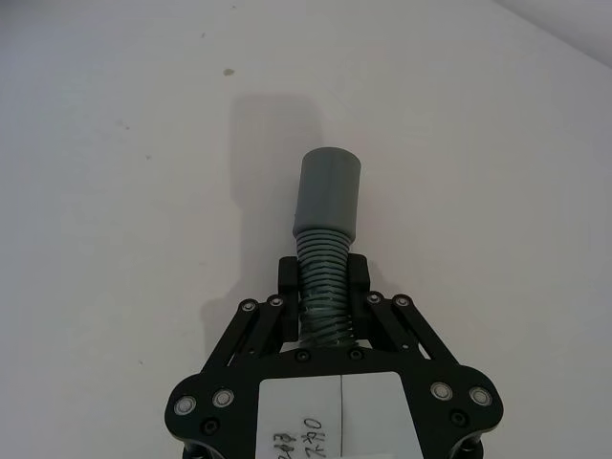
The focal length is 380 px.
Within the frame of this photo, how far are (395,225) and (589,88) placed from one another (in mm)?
188

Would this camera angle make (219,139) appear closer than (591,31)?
Yes

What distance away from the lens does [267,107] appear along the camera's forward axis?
0.236 m

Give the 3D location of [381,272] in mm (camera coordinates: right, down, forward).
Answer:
(41, 24, 212)

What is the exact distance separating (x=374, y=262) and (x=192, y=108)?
5.66 inches

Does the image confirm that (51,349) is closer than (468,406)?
No

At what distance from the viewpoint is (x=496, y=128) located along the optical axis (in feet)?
0.822

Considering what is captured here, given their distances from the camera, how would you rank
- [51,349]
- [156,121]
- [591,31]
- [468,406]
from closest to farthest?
[468,406]
[51,349]
[156,121]
[591,31]

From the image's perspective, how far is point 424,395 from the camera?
0.347 ft

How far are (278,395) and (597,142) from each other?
277 millimetres

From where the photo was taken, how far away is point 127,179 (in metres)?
0.212

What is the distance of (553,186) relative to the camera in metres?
0.241

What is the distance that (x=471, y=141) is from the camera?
24.5 centimetres

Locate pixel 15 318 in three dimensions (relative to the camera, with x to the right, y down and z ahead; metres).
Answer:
(-0.147, 0.045, 0.187)

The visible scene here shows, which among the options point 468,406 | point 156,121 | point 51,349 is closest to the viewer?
point 468,406

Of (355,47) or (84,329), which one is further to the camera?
(355,47)

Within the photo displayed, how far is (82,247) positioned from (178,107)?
0.322 ft

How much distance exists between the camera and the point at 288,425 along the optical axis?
0.098 m

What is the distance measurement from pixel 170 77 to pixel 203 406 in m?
0.204

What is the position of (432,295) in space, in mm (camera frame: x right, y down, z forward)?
(71, 37, 212)

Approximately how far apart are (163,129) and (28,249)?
0.097m

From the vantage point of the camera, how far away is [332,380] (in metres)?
0.111

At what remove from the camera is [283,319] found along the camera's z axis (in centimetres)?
15.1
